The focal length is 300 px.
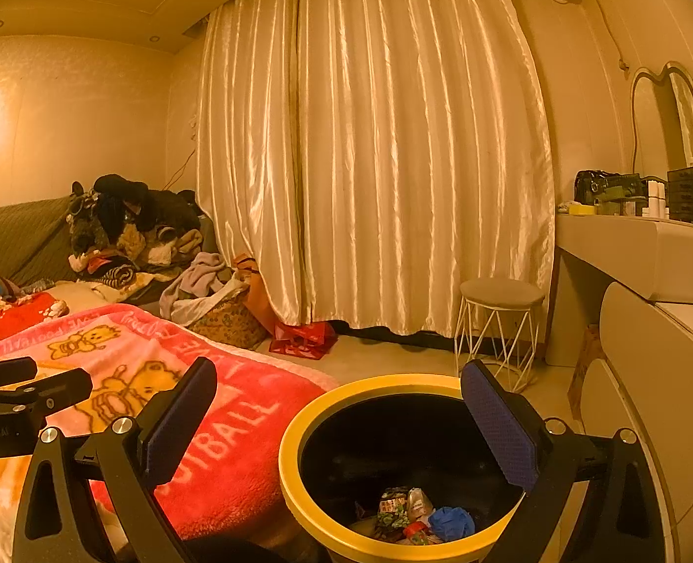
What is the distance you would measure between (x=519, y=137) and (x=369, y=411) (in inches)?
50.22

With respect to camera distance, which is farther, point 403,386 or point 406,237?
point 406,237

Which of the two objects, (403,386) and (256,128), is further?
(256,128)

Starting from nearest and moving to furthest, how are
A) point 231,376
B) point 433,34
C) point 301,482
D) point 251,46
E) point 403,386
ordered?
point 301,482, point 403,386, point 231,376, point 433,34, point 251,46

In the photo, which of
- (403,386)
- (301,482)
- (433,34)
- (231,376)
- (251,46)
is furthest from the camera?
(251,46)

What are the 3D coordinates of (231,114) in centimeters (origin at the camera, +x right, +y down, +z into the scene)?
(-74.5, -109.4, 165.6)

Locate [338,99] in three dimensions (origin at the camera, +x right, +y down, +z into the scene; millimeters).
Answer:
(-36, -940, 1361)

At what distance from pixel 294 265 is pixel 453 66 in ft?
4.31

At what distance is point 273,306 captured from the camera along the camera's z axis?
1.61 meters

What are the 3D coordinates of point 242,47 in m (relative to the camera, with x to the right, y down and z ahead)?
(-0.709, -1.622, 1.533)

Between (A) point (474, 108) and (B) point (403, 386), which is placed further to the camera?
(A) point (474, 108)

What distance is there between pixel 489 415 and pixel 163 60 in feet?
11.62

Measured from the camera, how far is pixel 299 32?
134.1cm

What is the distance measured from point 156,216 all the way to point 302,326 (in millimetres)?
1144

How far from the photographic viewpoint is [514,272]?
1.20 metres

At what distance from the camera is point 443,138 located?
3.984 feet

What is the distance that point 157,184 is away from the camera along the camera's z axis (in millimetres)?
2239

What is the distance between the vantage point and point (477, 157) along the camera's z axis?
1203 millimetres

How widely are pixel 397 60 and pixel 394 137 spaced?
1.426ft

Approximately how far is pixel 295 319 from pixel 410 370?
0.66 meters

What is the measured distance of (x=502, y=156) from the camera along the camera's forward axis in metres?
1.12

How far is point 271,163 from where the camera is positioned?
4.957ft

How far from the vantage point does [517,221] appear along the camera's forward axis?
1.15 m
